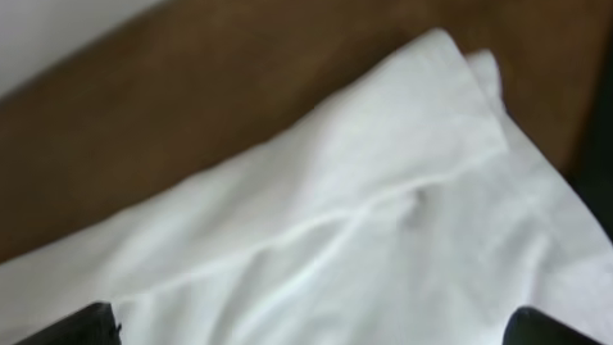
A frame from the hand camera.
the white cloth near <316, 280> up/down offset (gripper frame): Down: 0.08 meters.
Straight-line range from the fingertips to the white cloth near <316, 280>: 0.14 meters.
